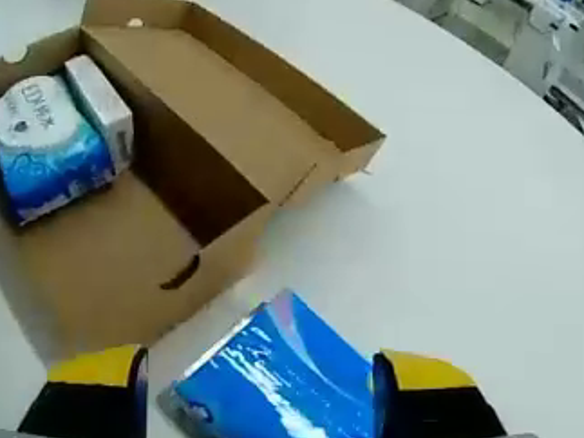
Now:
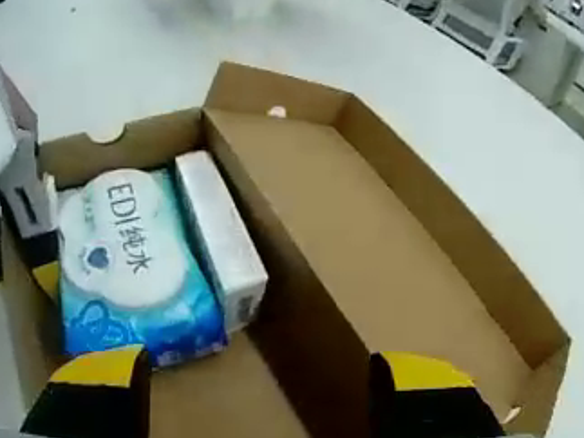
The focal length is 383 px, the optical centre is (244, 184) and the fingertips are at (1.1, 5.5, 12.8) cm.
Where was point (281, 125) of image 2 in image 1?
[140, 32]
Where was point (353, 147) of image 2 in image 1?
[199, 40]
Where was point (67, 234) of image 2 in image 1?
out of view
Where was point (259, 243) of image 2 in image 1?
[127, 98]
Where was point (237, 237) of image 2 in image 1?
[111, 97]
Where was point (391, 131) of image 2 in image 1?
[226, 23]
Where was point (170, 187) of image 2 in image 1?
[63, 81]
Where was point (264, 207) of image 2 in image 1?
[130, 77]
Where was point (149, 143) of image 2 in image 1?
[46, 56]
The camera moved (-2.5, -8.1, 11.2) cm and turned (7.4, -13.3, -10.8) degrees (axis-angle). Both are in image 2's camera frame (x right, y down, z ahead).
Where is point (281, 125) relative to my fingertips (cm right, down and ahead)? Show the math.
Same point in image 1: (140, 32)
Lens distortion: too large to triangulate
Estimated depth: about 31.8 cm
Right of the camera = (x - centre x) * depth / focal length = (281 - 244) * 31.8 / 383 = 3.1 cm
Down from the camera = (y - centre y) * depth / focal length = (125 - 184) * 31.8 / 383 = -4.9 cm
From the fingertips = (right, down, depth) - fingertips = (3.1, -4.9, 31.8) - (1.1, 5.5, 12.8) = (2.0, -10.4, 19.0) cm
Is that point where the fingertips would close? no
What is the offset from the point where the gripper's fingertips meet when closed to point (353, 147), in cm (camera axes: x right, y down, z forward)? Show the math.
Same point in image 1: (199, 40)
Lens distortion: too large to triangulate
Estimated depth: about 35.3 cm
Right of the camera: about 10.3 cm
Down from the camera: about -3.5 cm
From the fingertips = (right, down, depth) - fingertips = (10.3, -3.5, 35.3) - (1.1, 5.5, 12.8) = (9.2, -9.0, 22.5) cm
Is that point where the fingertips would close? no
